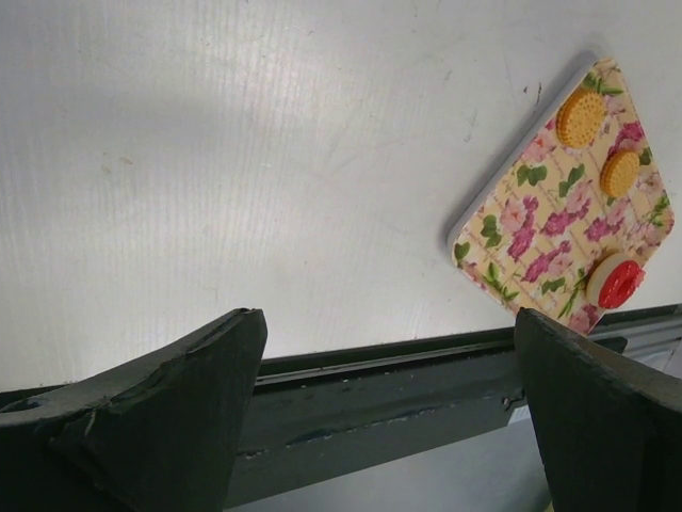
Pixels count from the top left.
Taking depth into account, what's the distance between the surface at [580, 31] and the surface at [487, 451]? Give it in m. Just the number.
0.510
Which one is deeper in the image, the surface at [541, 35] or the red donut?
red donut
